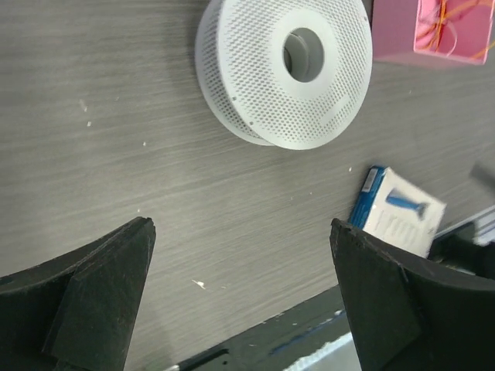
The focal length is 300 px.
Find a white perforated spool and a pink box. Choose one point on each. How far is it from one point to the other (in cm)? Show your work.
White perforated spool: at (296, 115), depth ~ 32.6 cm
Pink box: at (397, 23), depth ~ 39.4 cm
Offset across the image ~ 20.0 cm
Depth offset = 39.4 - 32.6 = 6.8 cm
Total distance = sqrt(offset across the image**2 + depth offset**2) = sqrt(20.0**2 + 6.8**2) = 21.1 cm
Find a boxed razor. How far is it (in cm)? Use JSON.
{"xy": [394, 210], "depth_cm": 48.5}
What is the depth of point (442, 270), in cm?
8.3
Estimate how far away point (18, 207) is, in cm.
28.3
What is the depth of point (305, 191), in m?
0.437
